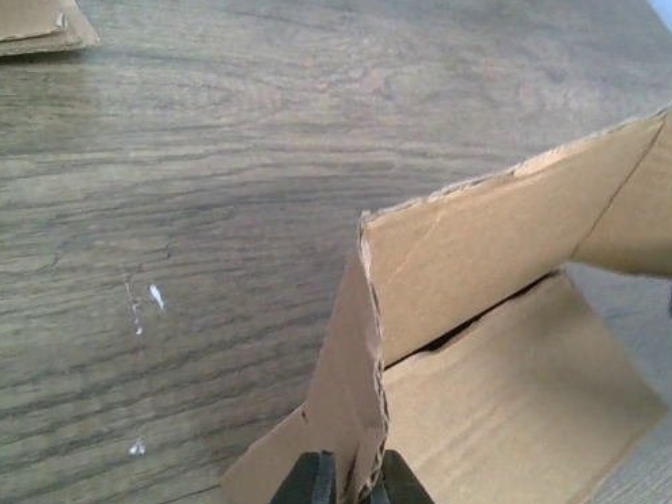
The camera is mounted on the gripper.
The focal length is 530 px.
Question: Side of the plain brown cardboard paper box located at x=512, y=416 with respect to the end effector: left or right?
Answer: Looks like right.

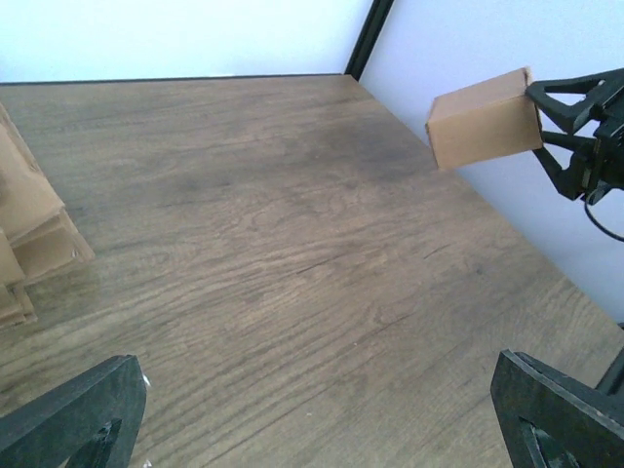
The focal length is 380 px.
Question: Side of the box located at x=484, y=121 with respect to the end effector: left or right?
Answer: Looks like right.

